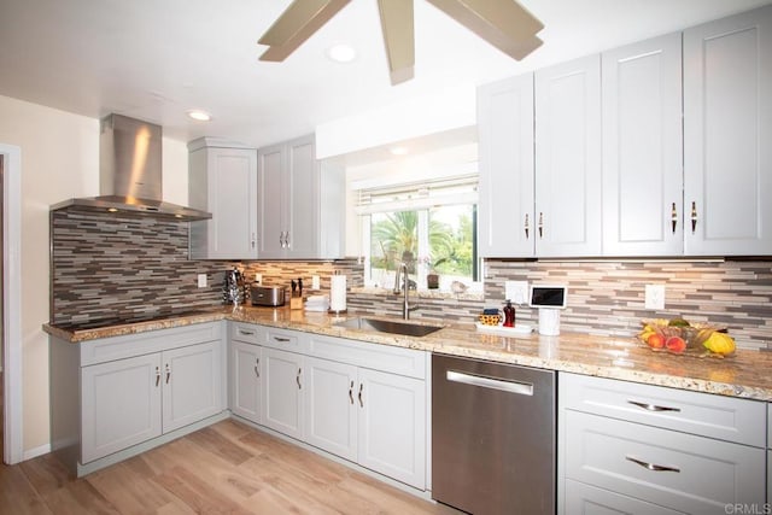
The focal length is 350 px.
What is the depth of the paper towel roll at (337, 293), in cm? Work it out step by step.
Edges: (338, 274), (338, 313)
Physical size ≈ 31.3 cm
Apparent size = 313 - 274 = 39 px
Depth = focal length · physical size / apparent size = 350 · 31.3 / 39 = 280.9 cm
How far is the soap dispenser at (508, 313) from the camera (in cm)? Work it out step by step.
Edges: (509, 300), (509, 327)
Physical size ≈ 16.5 cm
Apparent size = 327 - 300 = 27 px
Depth = focal length · physical size / apparent size = 350 · 16.5 / 27 = 213.9 cm
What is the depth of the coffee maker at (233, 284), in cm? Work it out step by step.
Edges: (235, 267), (235, 305)
Physical size ≈ 38.2 cm
Apparent size = 305 - 267 = 38 px
Depth = focal length · physical size / apparent size = 350 · 38.2 / 38 = 351.8 cm
